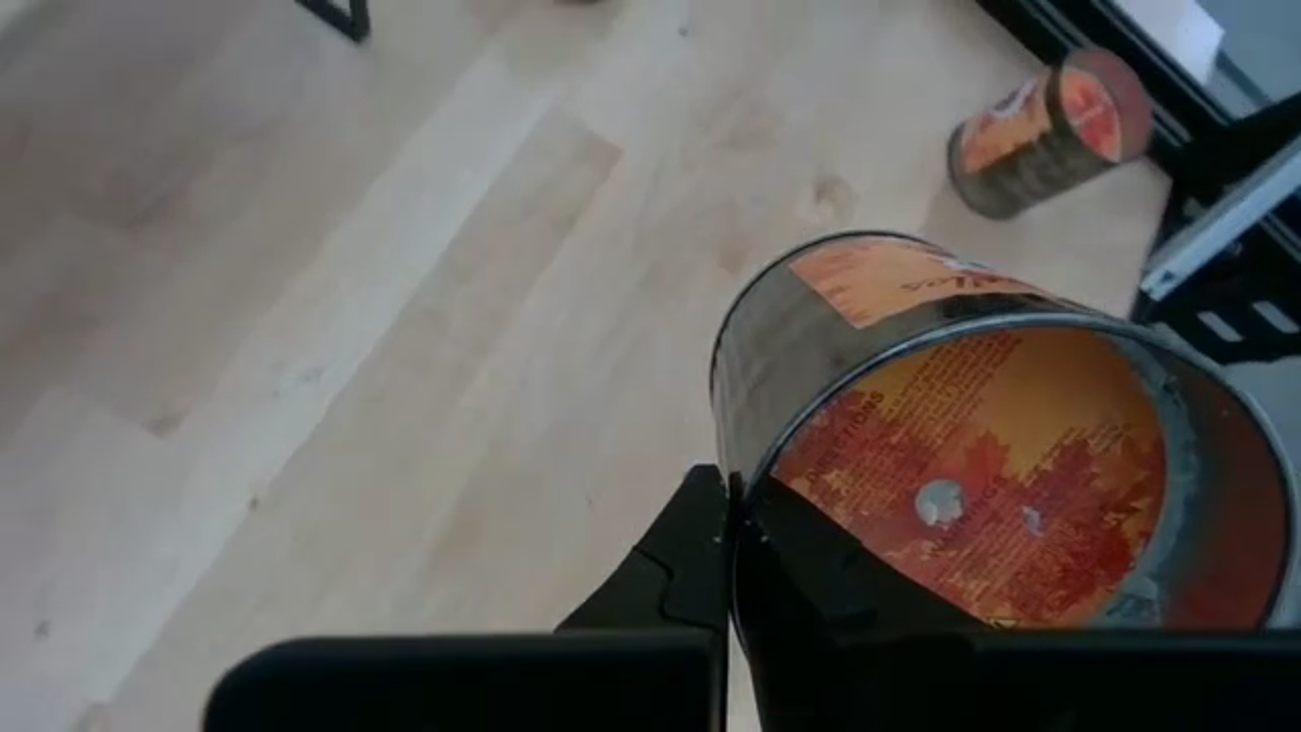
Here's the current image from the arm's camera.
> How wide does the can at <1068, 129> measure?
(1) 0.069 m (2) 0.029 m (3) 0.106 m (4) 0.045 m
1
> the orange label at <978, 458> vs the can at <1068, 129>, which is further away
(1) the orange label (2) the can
2
